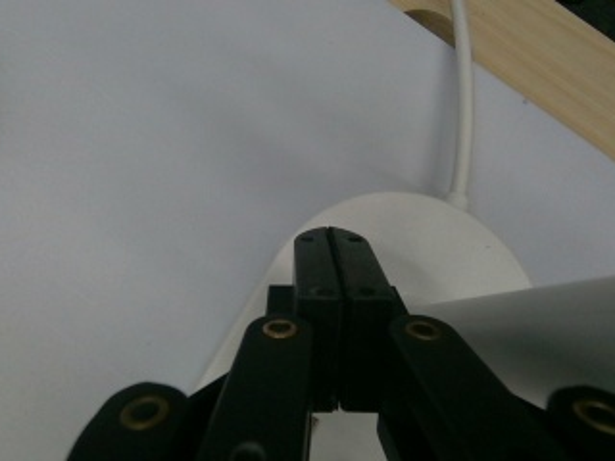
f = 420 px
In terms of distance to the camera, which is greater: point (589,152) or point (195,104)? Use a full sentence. Of point (589,152) and point (195,104), the camera is farther from point (589,152).
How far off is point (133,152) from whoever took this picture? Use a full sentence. Seen from the camera, point (133,152) lies at a depth of 15.7 cm.
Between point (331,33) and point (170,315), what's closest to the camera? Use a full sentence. Between point (170,315) and point (331,33), the nearer to the camera turns out to be point (170,315).
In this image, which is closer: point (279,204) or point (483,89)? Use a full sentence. Looking at point (279,204) and point (483,89), what sits nearer the lens is point (279,204).
